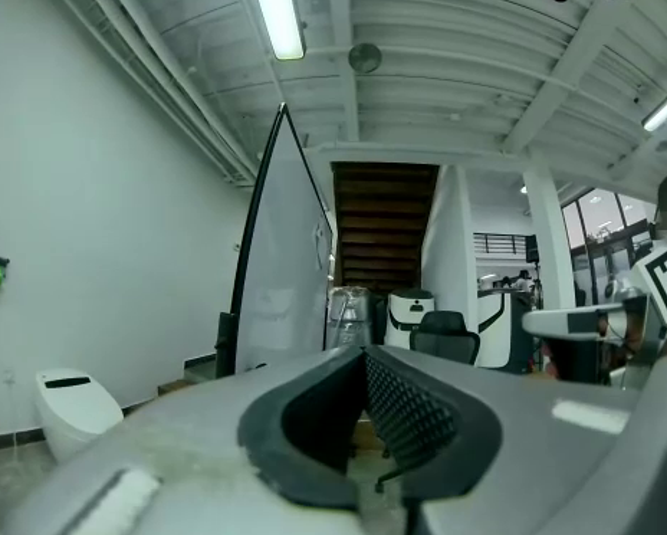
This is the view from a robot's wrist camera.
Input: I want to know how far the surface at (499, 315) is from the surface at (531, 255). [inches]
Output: 38.1 inches
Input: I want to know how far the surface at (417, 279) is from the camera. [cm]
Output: 324.8 centimeters
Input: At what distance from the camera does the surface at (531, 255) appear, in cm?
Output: 200.4 centimeters
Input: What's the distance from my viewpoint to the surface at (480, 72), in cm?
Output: 101.5 centimeters
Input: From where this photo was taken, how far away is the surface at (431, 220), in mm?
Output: 2620 millimeters
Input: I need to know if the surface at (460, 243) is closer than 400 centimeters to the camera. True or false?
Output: True
